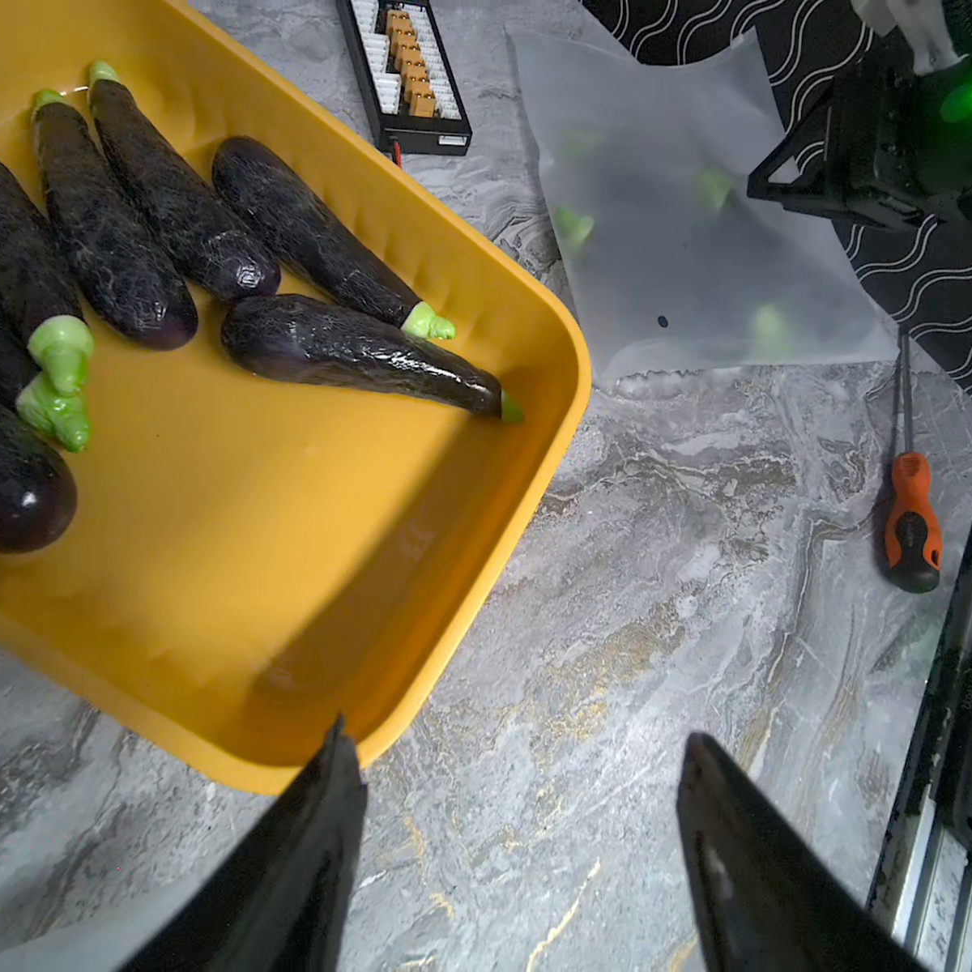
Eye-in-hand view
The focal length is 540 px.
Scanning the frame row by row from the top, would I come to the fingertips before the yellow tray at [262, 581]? no
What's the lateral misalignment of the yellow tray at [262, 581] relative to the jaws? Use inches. left: 5.0 in
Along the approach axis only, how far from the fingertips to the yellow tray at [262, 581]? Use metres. 0.148 m
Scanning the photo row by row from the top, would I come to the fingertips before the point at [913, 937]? yes
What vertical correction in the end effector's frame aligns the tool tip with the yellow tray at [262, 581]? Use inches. down: 3.2 in
